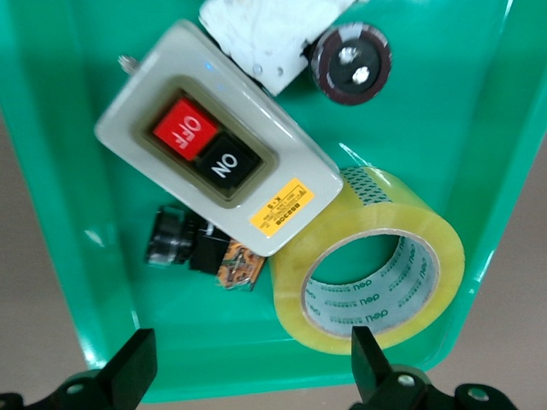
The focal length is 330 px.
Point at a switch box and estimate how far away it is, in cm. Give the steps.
Pixel: (214, 154)
Endpoints: (135, 71), (300, 229)
Apparent size = sqrt((300 - 135)**2 + (229 - 71)**2) = 228 px
Actual size ~ 9.6 cm
Depth = focal length * actual size / apparent size = 330 * 9.6 / 228 = 13.9 cm
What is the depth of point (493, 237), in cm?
20.9
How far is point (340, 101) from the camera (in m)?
0.135
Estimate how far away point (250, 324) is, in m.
0.254
